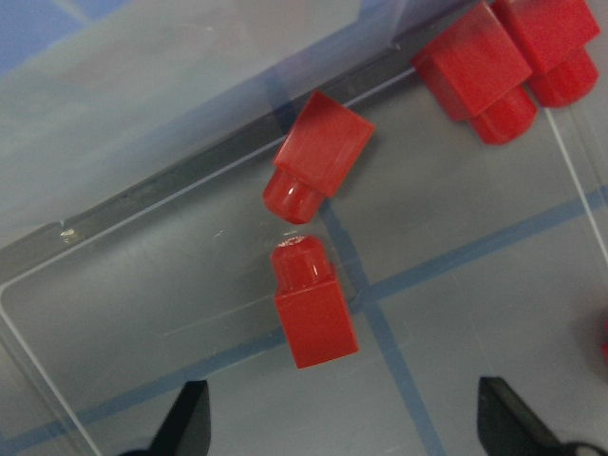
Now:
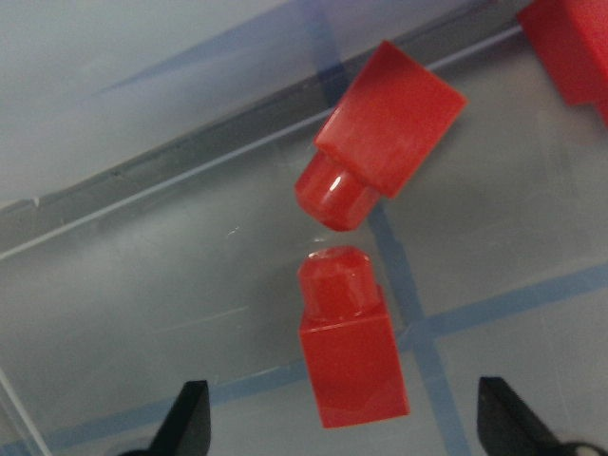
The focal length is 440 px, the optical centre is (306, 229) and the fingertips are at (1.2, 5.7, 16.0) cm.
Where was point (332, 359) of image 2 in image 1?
[300, 316]
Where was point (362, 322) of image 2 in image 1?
[318, 287]
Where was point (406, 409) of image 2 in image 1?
[355, 347]
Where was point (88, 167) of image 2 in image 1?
[104, 193]
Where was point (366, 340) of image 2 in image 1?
[322, 300]
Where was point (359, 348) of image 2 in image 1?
[318, 306]
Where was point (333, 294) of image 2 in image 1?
[297, 270]
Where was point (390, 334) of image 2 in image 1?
[339, 294]
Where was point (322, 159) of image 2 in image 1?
[280, 173]
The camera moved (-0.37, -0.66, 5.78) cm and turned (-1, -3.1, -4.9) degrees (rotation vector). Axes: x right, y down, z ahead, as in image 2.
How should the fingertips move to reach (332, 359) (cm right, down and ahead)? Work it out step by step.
Match in image 1: (300, 316)
Lens distortion: small
Corrected for the turn = (300, 316) rotated by (1, 3.1, 4.9) degrees = (317, 308)
Disparity in y = 308 - 359 = -51 px
Pixels from centre = 308 - 229 = 79 px
Depth = (focal length × move down - pixels from centre × move ahead) / disparity = (440 × (-0.66) - 79 × 5.78) / (-51) = (-290.4 - 456.62) / (-51) = -747.02 / (-51) = 14.6 cm
Right of the camera = (x - centre x) × depth / focal length = (332 - 306) × 14.6 / 440 = 0.9 cm
Down from the camera = (y - centre y) × depth / focal length = (359 - 229) × 14.6 / 440 = 4.3 cm
Offset = (right, down, depth) - fingertips = (0.9, 4.3, 14.6) - (1.2, 5.7, 16.0) = (-0.3, -1.4, -1.4) cm
Is that point where the fingertips would close? maybe
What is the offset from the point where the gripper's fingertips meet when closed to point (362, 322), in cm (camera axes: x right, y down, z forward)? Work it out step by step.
Match in image 1: (318, 287)
Lens distortion: small
Corrected for the turn = (318, 287) rotated by (1, 3.1, 4.9) degrees = (337, 281)
Disparity in y = 281 - 322 = -41 px
Pixels from centre = 281 - 229 = 52 px
Depth = (focal length × move down - pixels from centre × move ahead) / disparity = (440 × (-0.66) - 52 × 5.78) / (-41) = (-290.4 - 300.56) / (-41) = -590.96 / (-41) = 14.4 cm
Right of the camera = (x - centre x) × depth / focal length = (362 - 306) × 14.4 / 440 = 1.8 cm
Down from the camera = (y - centre y) × depth / focal length = (322 - 229) × 14.4 / 440 = 3.0 cm
Offset = (right, down, depth) - fingertips = (1.8, 3.0, 14.4) - (1.2, 5.7, 16.0) = (0.6, -2.7, -1.6) cm
Is that point where the fingertips would close? no
